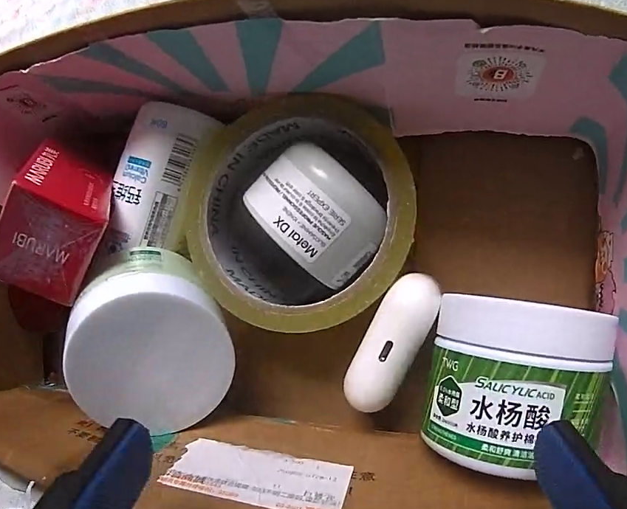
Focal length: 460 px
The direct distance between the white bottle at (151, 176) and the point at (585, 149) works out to nineteen centimetres.
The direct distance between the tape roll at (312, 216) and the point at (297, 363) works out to eight centimetres.
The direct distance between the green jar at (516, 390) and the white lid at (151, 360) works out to thirteen centimetres.
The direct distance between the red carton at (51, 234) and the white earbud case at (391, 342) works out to thirteen centimetres.
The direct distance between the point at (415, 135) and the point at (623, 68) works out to ten centimetres.
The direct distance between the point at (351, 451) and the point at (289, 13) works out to sixteen centimetres.
